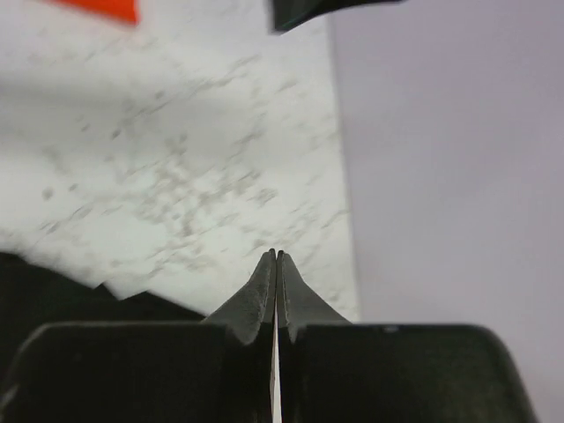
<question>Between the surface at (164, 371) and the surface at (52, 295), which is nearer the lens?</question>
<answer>surface at (164, 371)</answer>
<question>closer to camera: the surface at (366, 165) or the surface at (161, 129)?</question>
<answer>surface at (161, 129)</answer>
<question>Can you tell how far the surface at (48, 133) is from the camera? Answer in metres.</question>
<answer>0.364</answer>
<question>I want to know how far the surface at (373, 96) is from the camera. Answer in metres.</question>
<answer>0.701</answer>
